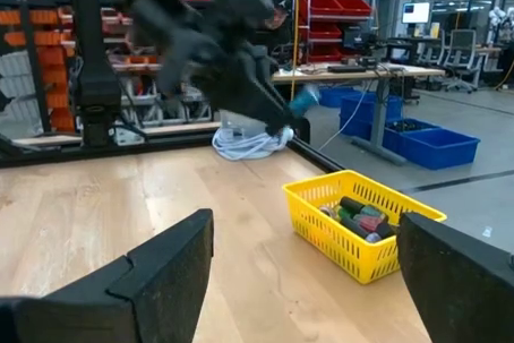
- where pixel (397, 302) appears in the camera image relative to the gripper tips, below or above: below
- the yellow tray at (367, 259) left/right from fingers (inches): right by 3.3
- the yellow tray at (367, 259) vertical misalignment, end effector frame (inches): down by 5.9
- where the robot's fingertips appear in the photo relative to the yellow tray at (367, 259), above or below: above
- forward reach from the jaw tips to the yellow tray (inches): 7.6
